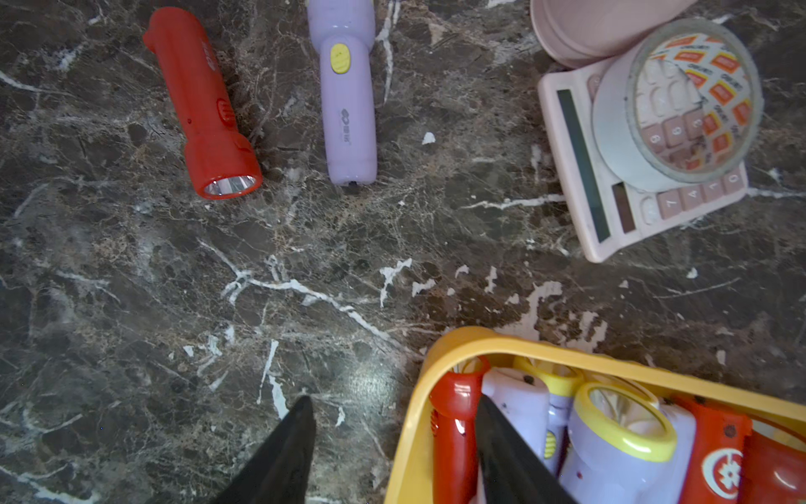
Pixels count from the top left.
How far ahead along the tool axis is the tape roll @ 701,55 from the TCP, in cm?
Around 15.1 cm

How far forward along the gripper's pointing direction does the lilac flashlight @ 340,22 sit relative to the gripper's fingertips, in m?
Around 0.159 m

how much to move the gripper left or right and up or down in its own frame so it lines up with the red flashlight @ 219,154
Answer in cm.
Left: 11.8 cm / up: 5.6 cm

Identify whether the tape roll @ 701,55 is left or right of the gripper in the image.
Right

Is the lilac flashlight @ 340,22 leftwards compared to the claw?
Yep

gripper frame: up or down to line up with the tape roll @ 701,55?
Up

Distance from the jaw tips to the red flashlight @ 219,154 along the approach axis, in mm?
Around 135 mm

